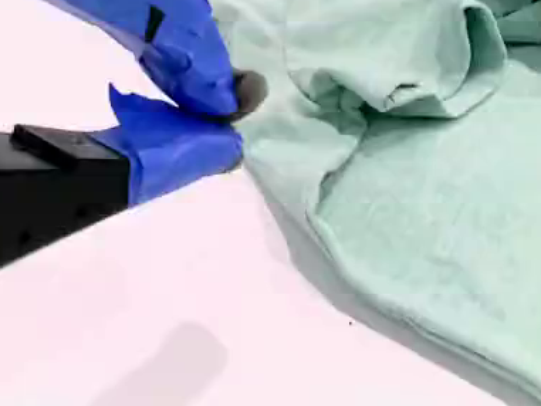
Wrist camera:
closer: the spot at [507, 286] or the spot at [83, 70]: the spot at [507, 286]
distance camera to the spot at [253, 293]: 6.3 inches
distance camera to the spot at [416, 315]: 5.6 inches
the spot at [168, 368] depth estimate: 5.8 inches
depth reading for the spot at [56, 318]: 6.4 inches
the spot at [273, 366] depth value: 5.6 inches
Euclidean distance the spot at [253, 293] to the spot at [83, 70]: 6.5 inches
